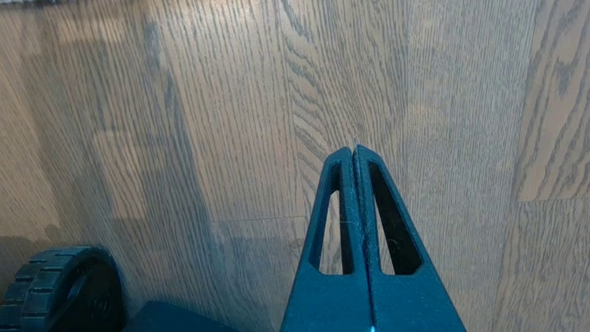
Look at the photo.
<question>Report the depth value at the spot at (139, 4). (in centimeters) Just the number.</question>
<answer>37.7</answer>
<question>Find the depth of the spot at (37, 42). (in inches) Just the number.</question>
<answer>15.9</answer>
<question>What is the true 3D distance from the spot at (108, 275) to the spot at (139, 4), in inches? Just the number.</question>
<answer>13.1</answer>
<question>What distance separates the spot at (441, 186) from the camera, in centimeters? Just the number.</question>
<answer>41.5</answer>
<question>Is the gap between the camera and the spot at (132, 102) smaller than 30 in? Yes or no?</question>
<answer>Yes.</answer>
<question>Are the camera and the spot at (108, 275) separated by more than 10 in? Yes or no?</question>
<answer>Yes.</answer>
